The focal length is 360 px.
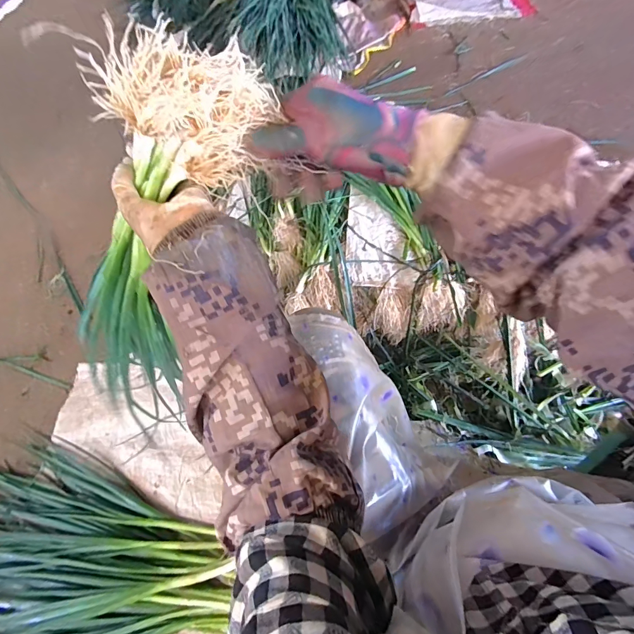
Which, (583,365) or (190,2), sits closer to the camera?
(583,365)

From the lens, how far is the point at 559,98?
171.0 centimetres

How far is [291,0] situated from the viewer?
1705 millimetres

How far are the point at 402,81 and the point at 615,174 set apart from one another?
182.4cm

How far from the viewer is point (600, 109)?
4.652ft

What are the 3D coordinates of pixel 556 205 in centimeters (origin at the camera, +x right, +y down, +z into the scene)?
(14.6, -6.8, 22.6)

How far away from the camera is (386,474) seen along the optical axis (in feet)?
1.415

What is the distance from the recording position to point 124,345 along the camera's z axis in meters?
0.451

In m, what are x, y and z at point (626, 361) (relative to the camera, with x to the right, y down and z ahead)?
(0.192, 0.028, 0.229)

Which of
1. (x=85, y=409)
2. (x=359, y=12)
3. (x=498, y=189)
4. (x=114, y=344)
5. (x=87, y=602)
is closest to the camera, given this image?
(x=498, y=189)

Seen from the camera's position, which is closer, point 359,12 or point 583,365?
point 583,365

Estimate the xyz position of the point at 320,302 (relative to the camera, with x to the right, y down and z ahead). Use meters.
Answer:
(0.007, -0.031, 0.778)

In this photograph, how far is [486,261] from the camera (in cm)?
26.7

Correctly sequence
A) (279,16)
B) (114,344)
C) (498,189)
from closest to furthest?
(498,189), (114,344), (279,16)

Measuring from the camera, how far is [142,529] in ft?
2.405

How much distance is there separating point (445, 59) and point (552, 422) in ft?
5.900

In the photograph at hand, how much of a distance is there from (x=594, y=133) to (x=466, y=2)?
1153 mm

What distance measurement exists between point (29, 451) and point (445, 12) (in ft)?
8.691

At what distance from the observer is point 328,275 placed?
30.63 inches

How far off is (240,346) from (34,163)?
1.810 meters

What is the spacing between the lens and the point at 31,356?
99.1cm

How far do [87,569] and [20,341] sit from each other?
0.672 m

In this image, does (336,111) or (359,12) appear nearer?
(336,111)
